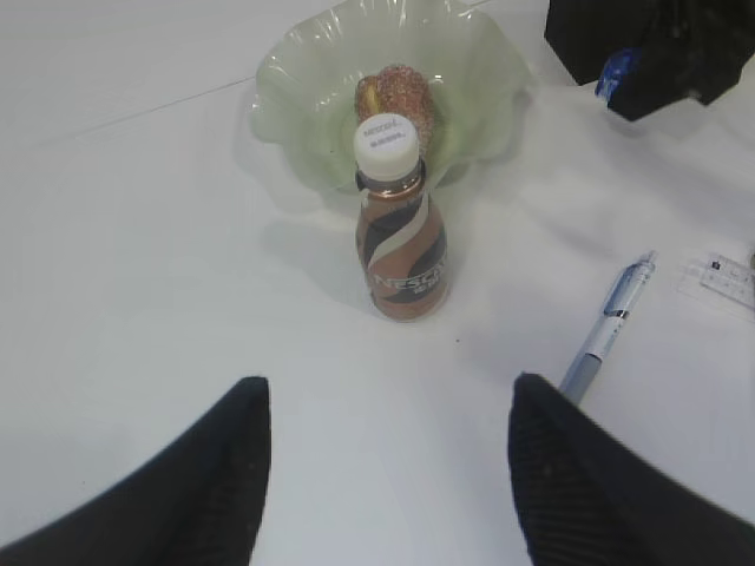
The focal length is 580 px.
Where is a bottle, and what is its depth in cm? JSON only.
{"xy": [399, 229], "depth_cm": 31.8}
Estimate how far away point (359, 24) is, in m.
0.51
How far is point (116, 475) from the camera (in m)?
0.38
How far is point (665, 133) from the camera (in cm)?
46.4
